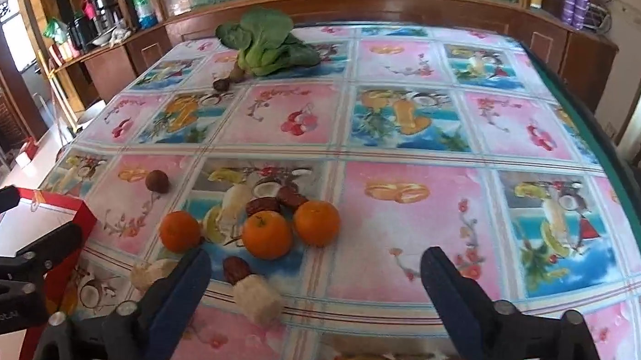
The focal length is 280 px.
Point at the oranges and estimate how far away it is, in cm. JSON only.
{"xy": [268, 234], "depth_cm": 18.0}
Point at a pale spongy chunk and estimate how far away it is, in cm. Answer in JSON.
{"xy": [258, 299], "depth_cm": 15.2}
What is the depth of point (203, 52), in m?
0.536
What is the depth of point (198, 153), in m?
0.293
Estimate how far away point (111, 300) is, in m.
0.172
